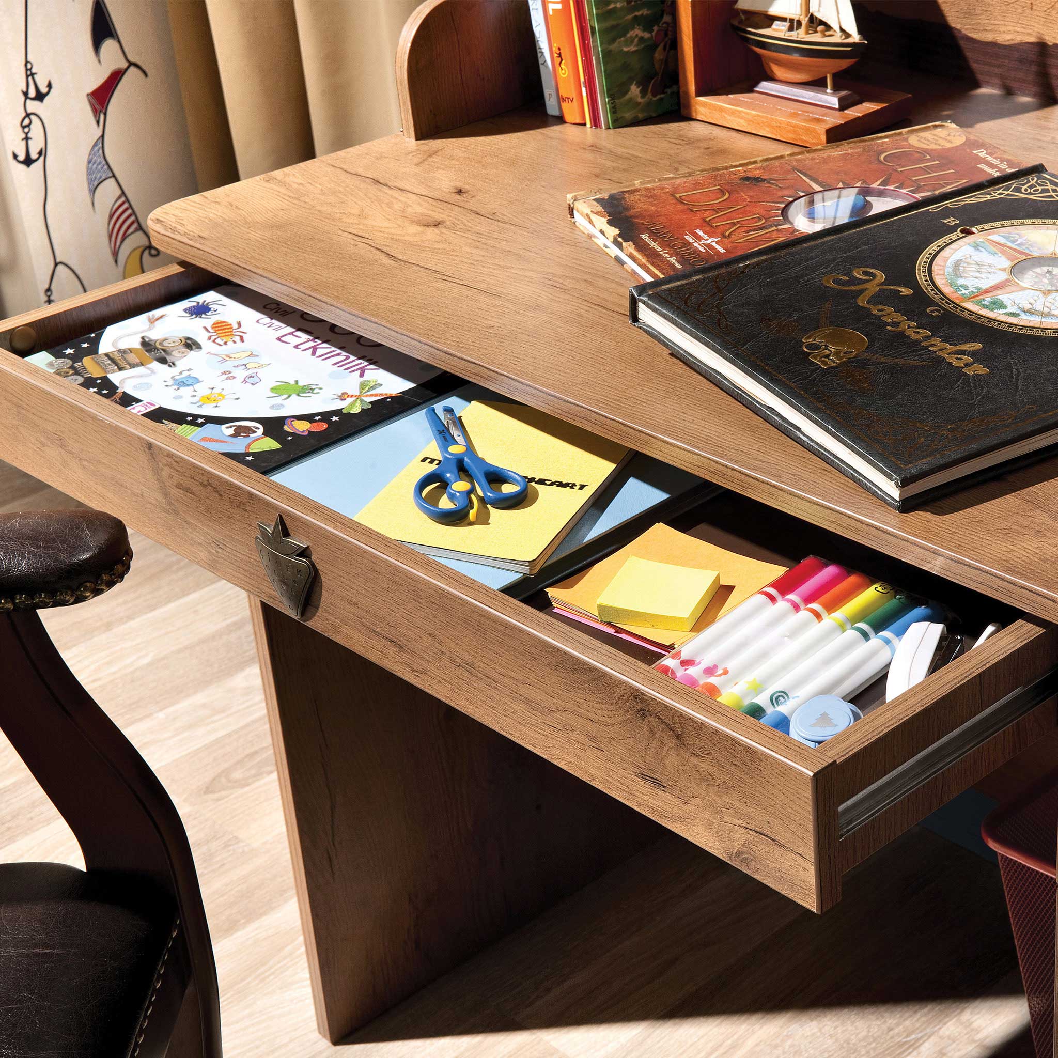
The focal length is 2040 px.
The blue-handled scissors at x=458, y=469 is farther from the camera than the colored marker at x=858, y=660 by 0.17 m.
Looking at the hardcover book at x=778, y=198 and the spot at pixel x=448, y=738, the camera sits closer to the hardcover book at x=778, y=198.
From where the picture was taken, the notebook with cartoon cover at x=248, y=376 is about 1.39 m away.
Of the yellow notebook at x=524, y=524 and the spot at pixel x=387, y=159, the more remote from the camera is the spot at pixel x=387, y=159.
